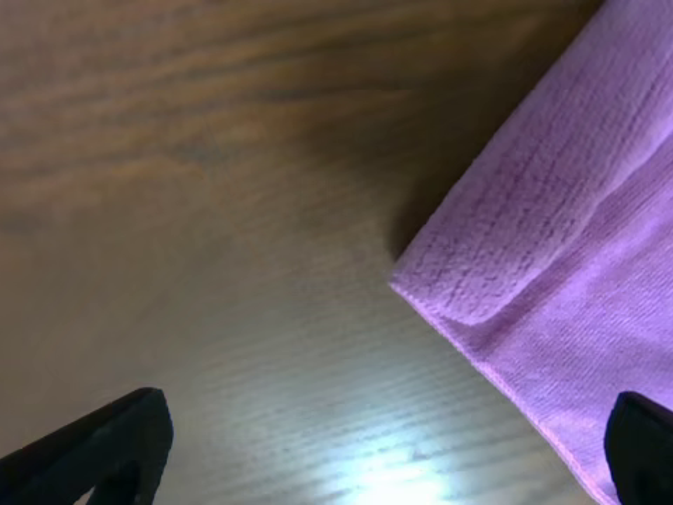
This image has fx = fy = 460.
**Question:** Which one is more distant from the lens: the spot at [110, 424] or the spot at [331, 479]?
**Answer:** the spot at [331, 479]

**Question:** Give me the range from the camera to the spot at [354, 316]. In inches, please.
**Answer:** 8 inches

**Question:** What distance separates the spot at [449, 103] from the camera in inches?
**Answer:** 7 inches

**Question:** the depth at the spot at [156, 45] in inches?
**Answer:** 8 inches

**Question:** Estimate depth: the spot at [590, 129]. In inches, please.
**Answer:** 6 inches

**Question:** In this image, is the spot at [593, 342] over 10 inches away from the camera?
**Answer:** nope

